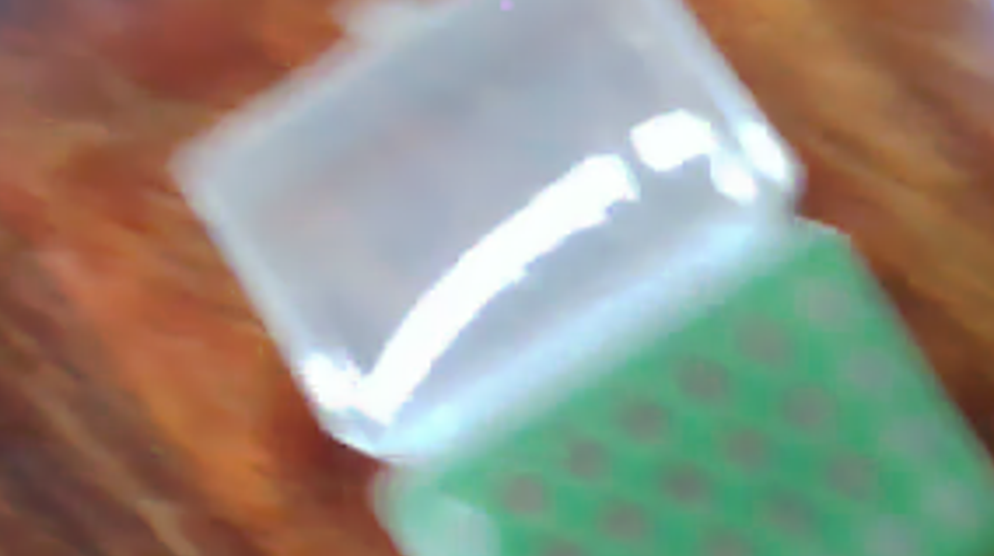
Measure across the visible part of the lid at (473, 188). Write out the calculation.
Physical size ≈ 16.1 cm
Edge pixels: (271, 323), (702, 36)
Size in pixels = √((702 - 271)² + (323 - 36)²) = 518 px
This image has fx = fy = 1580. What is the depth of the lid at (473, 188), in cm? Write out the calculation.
Distance = focal length · physical size / size in pixels = 1580 · 16.1 / 518 = 49.1 cm
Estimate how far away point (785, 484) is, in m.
0.37
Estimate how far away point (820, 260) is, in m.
0.36
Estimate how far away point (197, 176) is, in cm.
49.7
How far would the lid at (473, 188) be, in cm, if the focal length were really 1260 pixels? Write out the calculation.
Distance = focal length · physical size / size in pixels = 1260 · 16.1 / 518 = 39.2 cm
